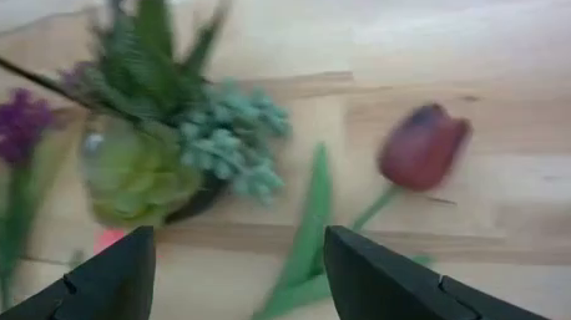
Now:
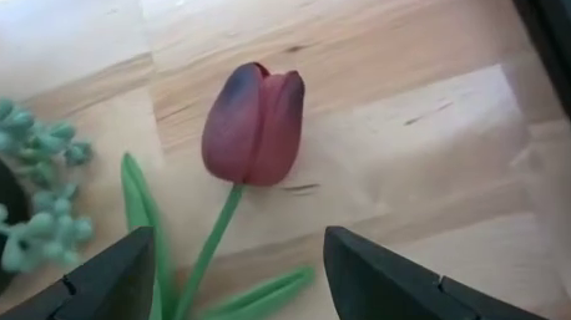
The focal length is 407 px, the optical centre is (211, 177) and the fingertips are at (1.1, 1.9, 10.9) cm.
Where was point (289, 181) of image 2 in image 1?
[433, 194]
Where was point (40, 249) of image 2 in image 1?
[256, 187]
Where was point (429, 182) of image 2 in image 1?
[551, 226]
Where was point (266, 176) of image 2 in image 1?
[417, 185]
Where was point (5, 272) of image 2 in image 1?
[232, 193]
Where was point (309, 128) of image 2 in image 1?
[463, 161]
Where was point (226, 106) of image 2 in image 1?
[408, 130]
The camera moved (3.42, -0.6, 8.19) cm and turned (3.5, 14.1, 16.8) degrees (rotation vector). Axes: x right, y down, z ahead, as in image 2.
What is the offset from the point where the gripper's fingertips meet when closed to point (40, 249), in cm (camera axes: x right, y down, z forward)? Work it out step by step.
In image 1: (256, 187)
Lens distortion: small
Without the rotation = (256, 187) rotated by (-3.5, -14.1, -16.8) degrees = (161, 213)
Shift in x = 161 - 40 = 121 px
Pixels from centre = 161 - 211 = -50 px
Depth = (focal length · move right - pixels from centre · move ahead) / shift = (407 · 3.42 - (-50) · 8.19) / 121 = (1391.94 - (-409.5)) / 121 = 1801.44 / 121 = 14.9 cm
Right of the camera = (x - centre x) · depth / focal length = (40 - 211) · 14.9 / 407 = -6.3 cm
Down from the camera = (y - centre y) · depth / focal length = (249 - 177) · 14.9 / 407 = 2.6 cm
Offset = (right, down, depth) - fingertips = (-6.3, 2.6, 14.9) - (1.1, 1.9, 10.9) = (-7.4, 0.7, 4.0) cm
Between the fingers? no
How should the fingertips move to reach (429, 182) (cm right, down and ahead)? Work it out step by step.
In image 1: (551, 226)
Lens distortion: small, but the shift is too small to rely on once the turn is undone
Depth by eye ≈ 15.7 cm
Right of the camera = (x - centre x) · depth / focal length = (429 - 211) · 15.7 / 407 = 8.4 cm
Down from the camera = (y - centre y) · depth / focal length = (182 - 177) · 15.7 / 407 = 0.2 cm
Offset = (right, down, depth) - fingertips = (8.4, 0.2, 15.7) - (1.1, 1.9, 10.9) = (7.3, -1.7, 4.8) cm
Between the fingers? no
